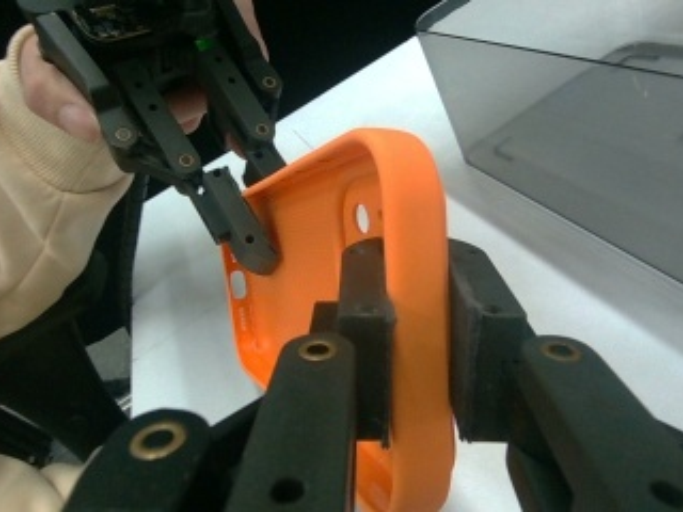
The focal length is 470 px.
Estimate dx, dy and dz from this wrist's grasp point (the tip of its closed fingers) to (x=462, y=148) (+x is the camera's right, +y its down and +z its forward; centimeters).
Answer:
(6.7, -8.0, 19.9)

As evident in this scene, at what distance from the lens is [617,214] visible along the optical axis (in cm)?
20.0

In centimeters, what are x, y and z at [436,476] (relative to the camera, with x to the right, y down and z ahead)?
(1.6, 3.8, 7.8)

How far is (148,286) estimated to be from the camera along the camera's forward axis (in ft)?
1.300

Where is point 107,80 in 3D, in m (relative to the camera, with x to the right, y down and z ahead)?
(-0.082, -0.062, 0.167)

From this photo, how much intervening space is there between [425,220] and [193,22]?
15.0 cm

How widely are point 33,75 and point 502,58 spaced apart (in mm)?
191

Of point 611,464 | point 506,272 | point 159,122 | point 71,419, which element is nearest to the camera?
point 611,464

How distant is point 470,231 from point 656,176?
115mm

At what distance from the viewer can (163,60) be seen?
187 millimetres

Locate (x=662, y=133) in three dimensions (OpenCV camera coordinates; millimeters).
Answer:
(108, -41, 149)

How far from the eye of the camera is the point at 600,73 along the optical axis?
0.155 meters

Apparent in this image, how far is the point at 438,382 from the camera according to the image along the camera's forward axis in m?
0.078

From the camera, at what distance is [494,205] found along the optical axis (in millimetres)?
277

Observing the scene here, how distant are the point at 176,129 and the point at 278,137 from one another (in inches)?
13.51

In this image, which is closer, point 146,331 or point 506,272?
point 506,272

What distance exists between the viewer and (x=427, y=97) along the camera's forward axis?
0.416 meters

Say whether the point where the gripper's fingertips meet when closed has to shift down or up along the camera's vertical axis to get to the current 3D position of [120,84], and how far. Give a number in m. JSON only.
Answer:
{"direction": "up", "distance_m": 0.068}

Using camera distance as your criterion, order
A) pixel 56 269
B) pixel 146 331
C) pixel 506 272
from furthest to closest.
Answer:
pixel 146 331, pixel 56 269, pixel 506 272

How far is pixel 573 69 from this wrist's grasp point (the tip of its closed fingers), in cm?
11.7

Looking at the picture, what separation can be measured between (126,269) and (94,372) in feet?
0.435

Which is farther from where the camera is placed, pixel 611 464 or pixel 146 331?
pixel 146 331

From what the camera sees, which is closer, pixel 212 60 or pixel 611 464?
pixel 611 464

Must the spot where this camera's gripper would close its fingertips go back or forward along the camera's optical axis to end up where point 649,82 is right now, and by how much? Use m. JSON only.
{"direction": "forward", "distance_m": 0.028}

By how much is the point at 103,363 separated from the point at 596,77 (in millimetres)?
1556

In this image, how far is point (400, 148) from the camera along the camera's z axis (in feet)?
0.253

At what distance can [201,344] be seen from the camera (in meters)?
0.311
